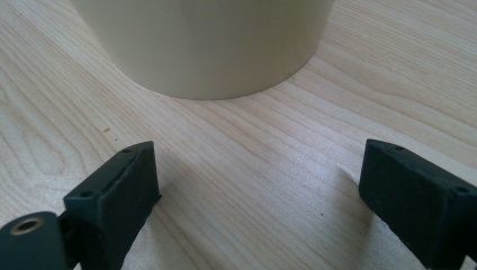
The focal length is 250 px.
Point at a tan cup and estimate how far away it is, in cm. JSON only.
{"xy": [199, 48], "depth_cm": 9.3}
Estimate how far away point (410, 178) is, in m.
0.07
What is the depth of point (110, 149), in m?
0.11
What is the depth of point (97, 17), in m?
0.09
